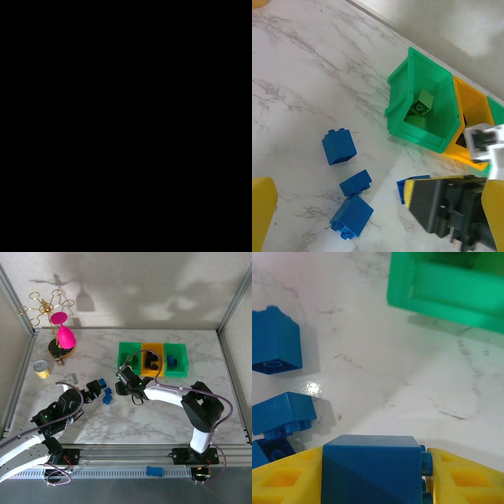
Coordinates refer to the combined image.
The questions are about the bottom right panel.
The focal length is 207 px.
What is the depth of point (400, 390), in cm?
15.1
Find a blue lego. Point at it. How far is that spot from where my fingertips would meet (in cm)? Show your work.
Where the fingertips would meet: at (377, 459), depth ≈ 9.3 cm
Blue lego: at (371, 462), depth ≈ 7.7 cm
Forward = object depth - fingertip depth = 7.7 - 9.3 = -1.6 cm
Right of the fingertips ≈ -0.2 cm
Down from the fingertips ≈ -0.5 cm
Straight-line distance = √(forward² + right² + down²) = √((-1.6)² + (-0.2)² + (-0.5)²) = 1.7 cm
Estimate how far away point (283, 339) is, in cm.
14.7
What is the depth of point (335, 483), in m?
0.077
